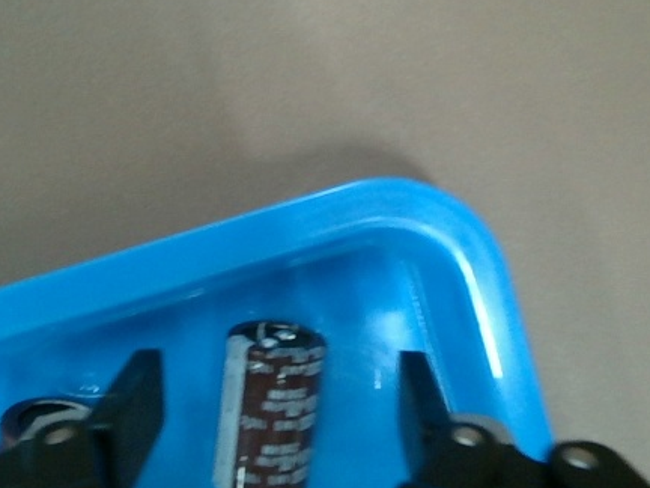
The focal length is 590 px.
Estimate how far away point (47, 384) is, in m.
0.185
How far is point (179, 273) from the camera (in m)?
0.154
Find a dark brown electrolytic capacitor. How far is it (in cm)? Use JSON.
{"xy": [277, 410], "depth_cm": 16.3}
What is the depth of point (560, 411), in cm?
19.8
